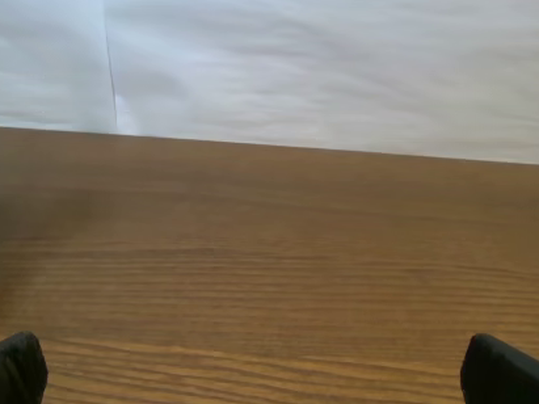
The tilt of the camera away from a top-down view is 60°.
